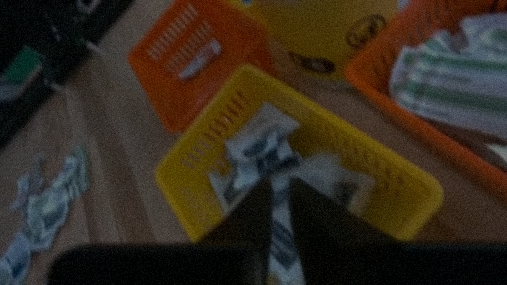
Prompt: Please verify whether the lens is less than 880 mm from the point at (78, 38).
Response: yes

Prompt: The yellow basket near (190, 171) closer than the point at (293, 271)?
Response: no

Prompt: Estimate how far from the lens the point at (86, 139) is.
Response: That's 382 mm.

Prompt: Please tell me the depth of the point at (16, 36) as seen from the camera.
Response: It's roughly 436 mm from the lens.

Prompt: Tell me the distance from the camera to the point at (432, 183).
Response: The depth is 109 mm.

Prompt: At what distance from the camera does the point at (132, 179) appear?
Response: About 300 mm from the camera.

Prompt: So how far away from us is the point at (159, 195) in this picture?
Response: Maybe 268 mm.

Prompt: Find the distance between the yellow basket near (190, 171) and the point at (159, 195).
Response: It's about 80 mm.

